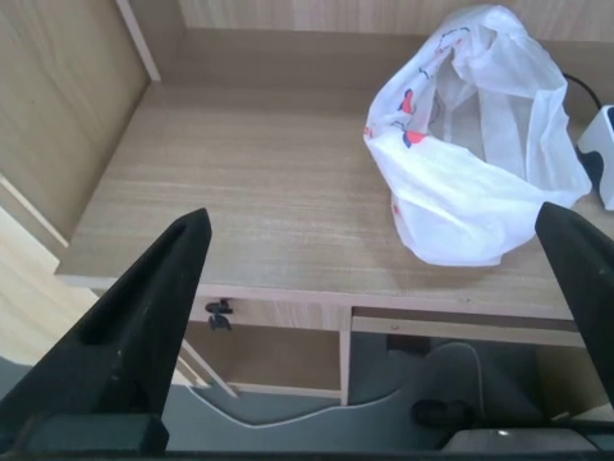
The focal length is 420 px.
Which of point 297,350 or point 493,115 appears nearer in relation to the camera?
point 493,115

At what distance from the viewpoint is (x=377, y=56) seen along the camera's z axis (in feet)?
2.117

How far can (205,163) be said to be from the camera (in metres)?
0.531

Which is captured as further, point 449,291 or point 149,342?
point 449,291

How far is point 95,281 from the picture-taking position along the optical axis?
0.455 m

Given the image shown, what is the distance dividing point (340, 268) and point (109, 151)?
1.155ft

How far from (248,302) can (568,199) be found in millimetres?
354

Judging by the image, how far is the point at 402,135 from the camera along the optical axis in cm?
38.9

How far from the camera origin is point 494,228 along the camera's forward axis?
15.25 inches

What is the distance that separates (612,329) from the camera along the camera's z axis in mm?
88

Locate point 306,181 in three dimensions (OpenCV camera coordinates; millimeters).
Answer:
(1, -58, 507)

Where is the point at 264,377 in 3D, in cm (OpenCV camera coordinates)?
(-9.4, 33.1, 94.9)

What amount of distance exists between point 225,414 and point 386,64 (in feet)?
2.801

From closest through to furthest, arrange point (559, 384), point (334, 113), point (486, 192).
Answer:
point (486, 192) → point (334, 113) → point (559, 384)

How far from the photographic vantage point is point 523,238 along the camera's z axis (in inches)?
16.39

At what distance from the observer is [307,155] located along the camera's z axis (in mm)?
532

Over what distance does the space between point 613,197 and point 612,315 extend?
0.453 m

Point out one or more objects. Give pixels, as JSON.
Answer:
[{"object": "bag", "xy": [473, 141]}]
